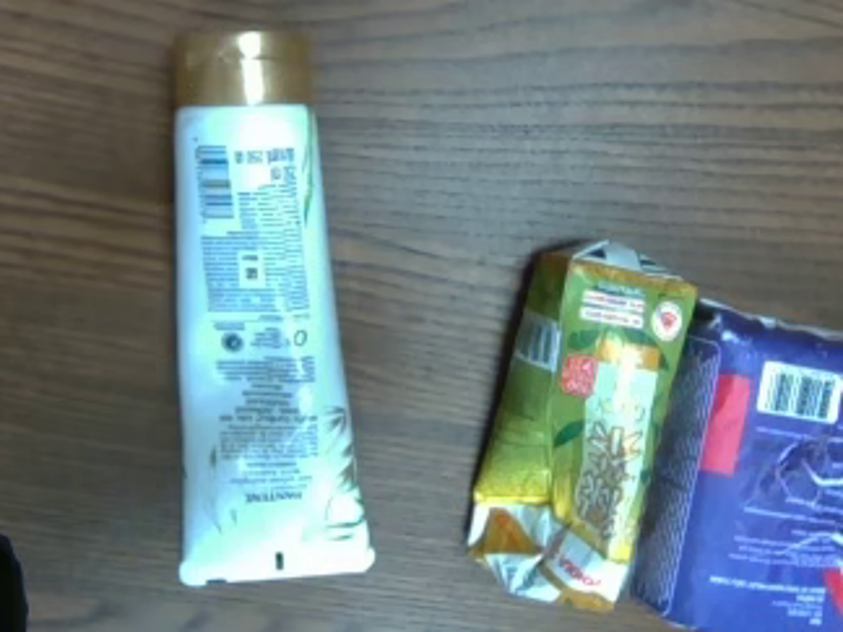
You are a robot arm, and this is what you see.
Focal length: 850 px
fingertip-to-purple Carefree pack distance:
26.5 cm
